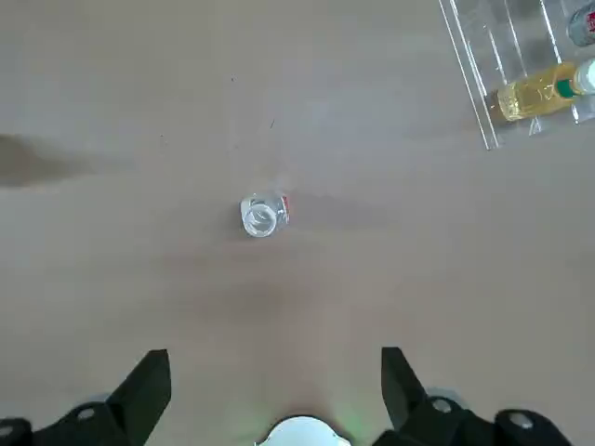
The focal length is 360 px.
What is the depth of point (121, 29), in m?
0.598
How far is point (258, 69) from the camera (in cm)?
60.7
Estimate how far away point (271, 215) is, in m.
0.459
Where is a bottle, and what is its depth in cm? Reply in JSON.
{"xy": [550, 90], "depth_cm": 49.9}
